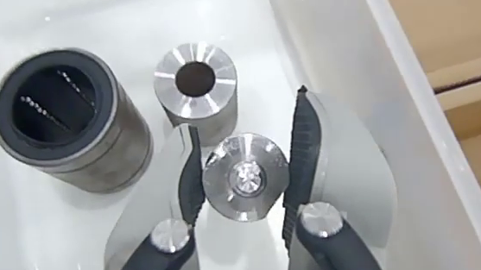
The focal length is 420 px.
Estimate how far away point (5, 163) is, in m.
0.23
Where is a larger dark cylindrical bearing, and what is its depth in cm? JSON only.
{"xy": [61, 114], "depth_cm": 18.7}
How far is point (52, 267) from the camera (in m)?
0.21
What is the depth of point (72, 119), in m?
0.19
